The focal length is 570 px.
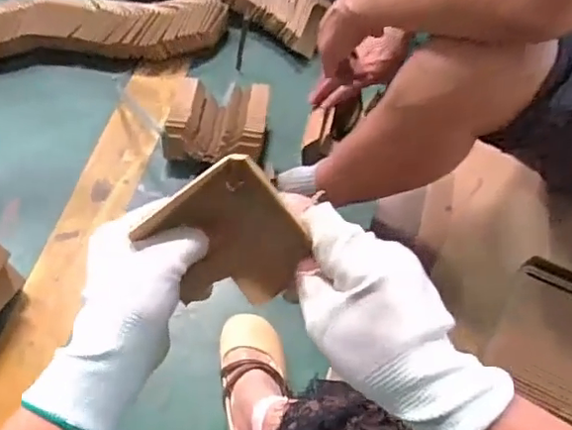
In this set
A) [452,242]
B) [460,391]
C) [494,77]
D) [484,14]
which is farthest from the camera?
[452,242]

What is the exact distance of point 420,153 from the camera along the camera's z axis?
2.146ft

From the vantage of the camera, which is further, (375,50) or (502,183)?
(375,50)

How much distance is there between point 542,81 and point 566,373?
0.300 meters

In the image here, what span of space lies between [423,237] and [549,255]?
15.2 cm

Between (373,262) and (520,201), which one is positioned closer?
(373,262)

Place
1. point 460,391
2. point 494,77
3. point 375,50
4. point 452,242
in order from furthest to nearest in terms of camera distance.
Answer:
point 375,50 > point 452,242 > point 494,77 > point 460,391

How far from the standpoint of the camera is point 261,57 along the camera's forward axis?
1213mm

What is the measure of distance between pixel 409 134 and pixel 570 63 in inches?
5.65

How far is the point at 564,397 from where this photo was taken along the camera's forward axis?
2.116 feet

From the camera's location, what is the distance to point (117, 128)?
1.059 m

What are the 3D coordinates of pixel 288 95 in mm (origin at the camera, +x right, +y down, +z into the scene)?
(-9, -231, 1188)

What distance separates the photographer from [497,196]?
85.0cm

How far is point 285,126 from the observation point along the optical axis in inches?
46.75

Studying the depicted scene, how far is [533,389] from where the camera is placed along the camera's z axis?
2.187 feet

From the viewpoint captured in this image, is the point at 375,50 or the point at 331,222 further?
the point at 375,50

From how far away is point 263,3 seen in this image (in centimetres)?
122.8

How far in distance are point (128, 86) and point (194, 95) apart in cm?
17.9

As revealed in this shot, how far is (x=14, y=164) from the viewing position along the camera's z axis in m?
0.993

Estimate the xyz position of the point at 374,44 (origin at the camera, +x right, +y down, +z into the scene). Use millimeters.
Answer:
(131, -275, 1023)

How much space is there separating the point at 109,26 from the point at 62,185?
1.196 feet

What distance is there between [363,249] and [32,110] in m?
0.950

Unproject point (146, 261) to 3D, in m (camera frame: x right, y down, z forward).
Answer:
(-0.080, 0.027, 0.314)
